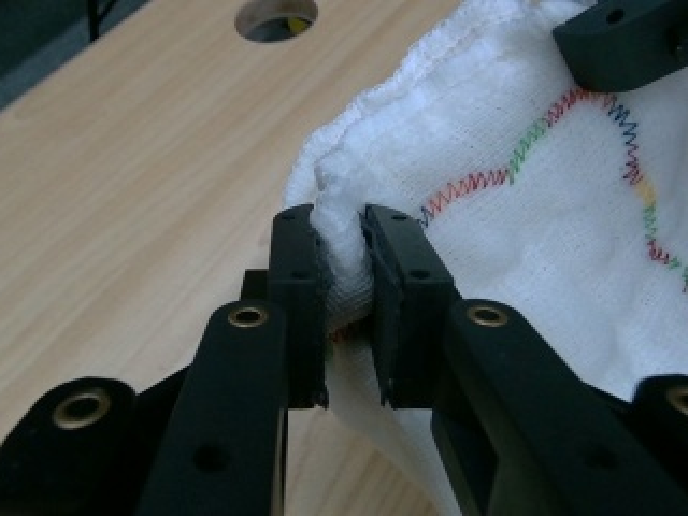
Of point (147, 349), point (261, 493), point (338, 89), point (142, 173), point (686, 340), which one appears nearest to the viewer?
point (261, 493)

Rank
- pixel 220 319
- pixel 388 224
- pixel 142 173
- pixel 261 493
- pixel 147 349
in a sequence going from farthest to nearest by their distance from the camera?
1. pixel 142 173
2. pixel 147 349
3. pixel 388 224
4. pixel 220 319
5. pixel 261 493

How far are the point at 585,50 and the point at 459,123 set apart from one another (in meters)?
0.028

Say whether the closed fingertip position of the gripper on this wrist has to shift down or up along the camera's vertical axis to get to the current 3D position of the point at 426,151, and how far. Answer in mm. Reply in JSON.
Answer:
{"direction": "up", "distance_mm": 19}

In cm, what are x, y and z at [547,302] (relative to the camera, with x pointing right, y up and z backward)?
(5.1, -1.1, -12.2)

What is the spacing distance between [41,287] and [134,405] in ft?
0.554

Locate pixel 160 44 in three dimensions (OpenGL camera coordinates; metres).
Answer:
(-0.110, 0.128, -0.270)

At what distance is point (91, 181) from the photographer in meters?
0.220

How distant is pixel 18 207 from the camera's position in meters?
0.215

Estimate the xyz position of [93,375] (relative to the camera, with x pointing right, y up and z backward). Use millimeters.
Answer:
(-96, -45, -171)

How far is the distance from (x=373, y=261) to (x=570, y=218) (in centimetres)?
7.0

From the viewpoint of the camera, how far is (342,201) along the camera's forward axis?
94 millimetres

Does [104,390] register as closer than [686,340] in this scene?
Yes

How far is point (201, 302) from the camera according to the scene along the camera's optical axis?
0.185 m

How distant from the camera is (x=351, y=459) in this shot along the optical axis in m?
0.154

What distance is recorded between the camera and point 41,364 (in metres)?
0.175

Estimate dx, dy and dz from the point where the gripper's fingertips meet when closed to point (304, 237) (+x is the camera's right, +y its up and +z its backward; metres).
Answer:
(-0.004, -0.001, 0.020)

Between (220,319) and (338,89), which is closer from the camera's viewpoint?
(220,319)

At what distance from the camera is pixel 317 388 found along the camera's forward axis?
0.262ft

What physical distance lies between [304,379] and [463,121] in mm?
72

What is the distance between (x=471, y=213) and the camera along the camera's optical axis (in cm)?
11.7

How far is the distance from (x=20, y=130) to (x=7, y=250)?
8.1 centimetres

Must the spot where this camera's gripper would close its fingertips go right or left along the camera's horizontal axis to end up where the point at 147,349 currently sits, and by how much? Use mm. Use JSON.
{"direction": "left", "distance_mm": 73}

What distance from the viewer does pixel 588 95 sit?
12.2 cm

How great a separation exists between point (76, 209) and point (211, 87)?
0.316 ft

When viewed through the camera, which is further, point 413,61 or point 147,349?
point 147,349

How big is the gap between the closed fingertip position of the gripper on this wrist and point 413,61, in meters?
0.049
